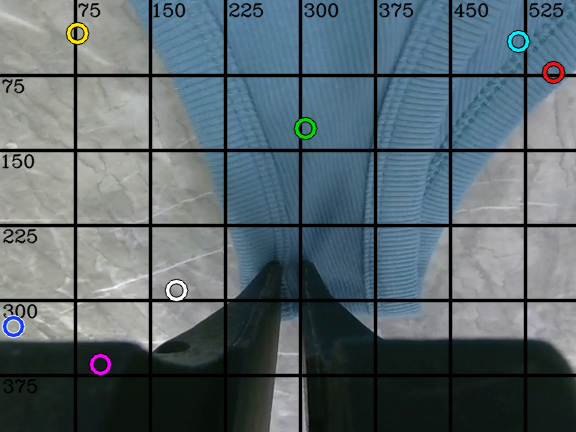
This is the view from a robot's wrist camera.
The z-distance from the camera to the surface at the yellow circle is 0.100 m.
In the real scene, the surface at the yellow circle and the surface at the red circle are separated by 0.127 m, point to point.
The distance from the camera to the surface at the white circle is 0.157 m.
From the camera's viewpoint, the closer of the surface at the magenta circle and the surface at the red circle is the surface at the magenta circle.
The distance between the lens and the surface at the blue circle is 0.163 m.
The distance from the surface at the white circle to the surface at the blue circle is 0.068 m.
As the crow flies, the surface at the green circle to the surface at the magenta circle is 0.095 m.
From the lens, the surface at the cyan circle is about 0.108 m away.
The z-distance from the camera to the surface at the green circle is 0.119 m.
